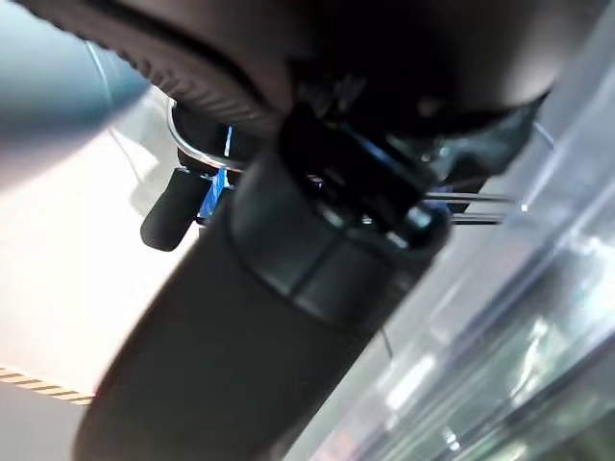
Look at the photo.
For this image, is the point at (x=140, y=298) less than 0.4m away from the camera? Reply YES or NO.
NO
For this image, is the point at (x=135, y=218) less than 0.8m away from the camera? Reply YES or NO.
YES
For this image, is the point at (x=167, y=166) less than 0.87m away from the camera? Reply YES or NO.
YES
For this image, is the point at (x=167, y=161) less than 0.3m away from the camera? Reply YES or NO.
NO
